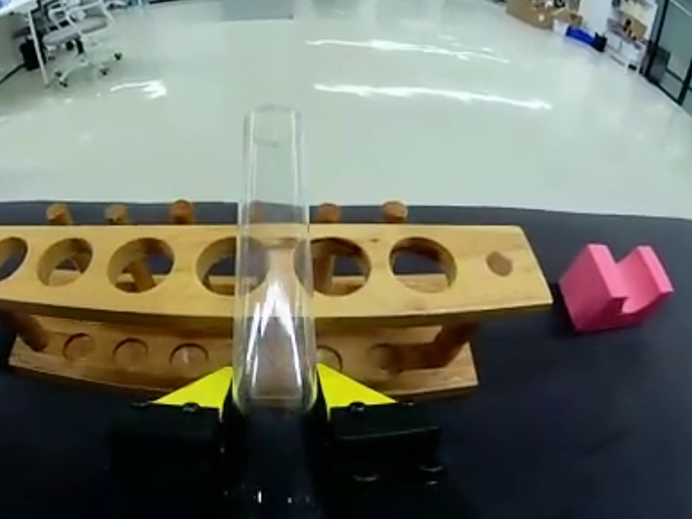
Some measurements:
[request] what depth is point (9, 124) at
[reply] Point (9, 124) sits about 64.0 inches away.
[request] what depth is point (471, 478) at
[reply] Point (471, 478) sits about 5.8 inches away.
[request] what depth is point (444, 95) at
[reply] Point (444, 95) sits about 88.3 inches away.
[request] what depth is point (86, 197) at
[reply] Point (86, 197) sits about 51.2 inches away.
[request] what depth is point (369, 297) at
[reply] Point (369, 297) sits about 4.3 inches away.
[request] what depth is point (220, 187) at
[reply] Point (220, 187) sits about 56.6 inches away.
